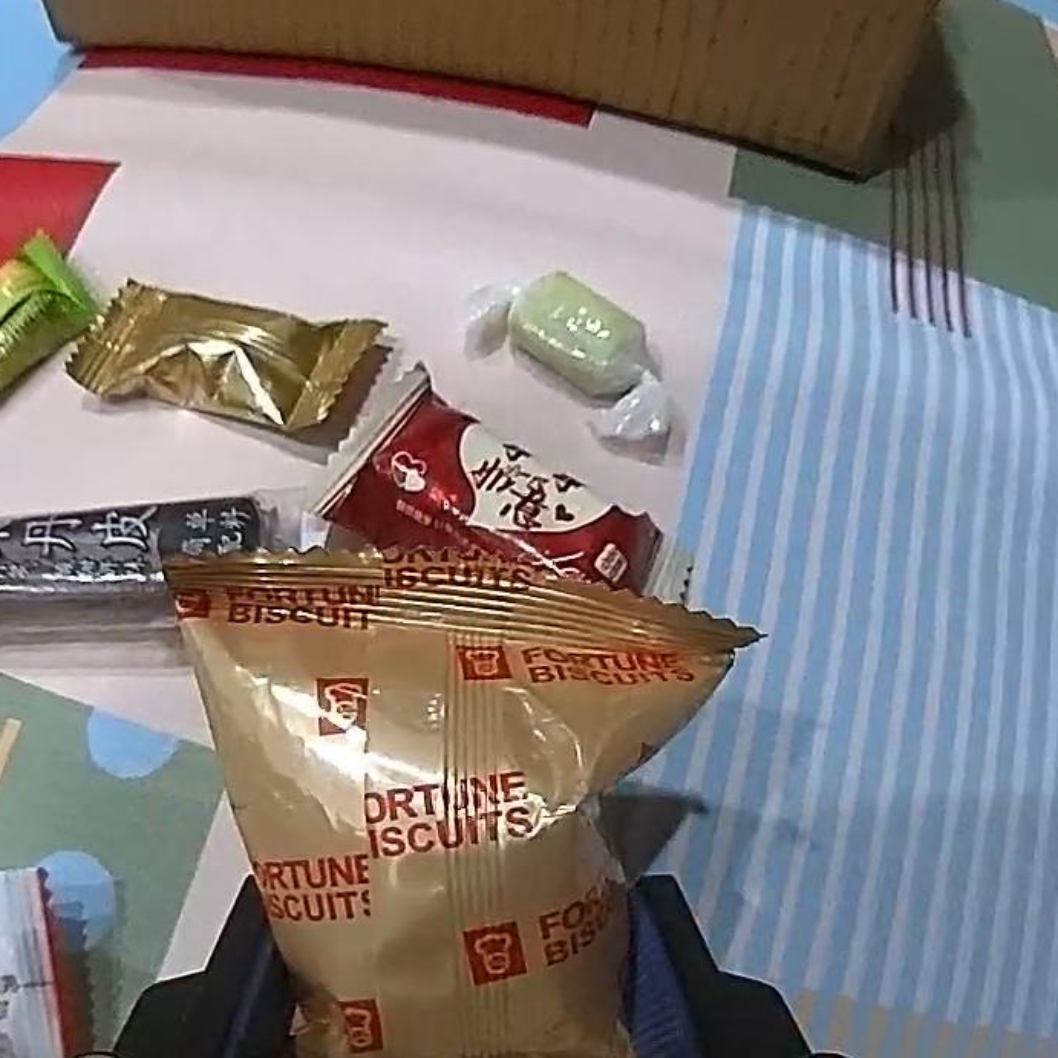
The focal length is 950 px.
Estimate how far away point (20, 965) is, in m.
0.125
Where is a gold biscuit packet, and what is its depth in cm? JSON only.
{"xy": [423, 728], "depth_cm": 9.6}
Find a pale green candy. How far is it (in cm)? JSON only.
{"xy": [567, 326], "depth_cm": 16.8}
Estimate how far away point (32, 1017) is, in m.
0.123
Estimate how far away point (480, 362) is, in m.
0.177
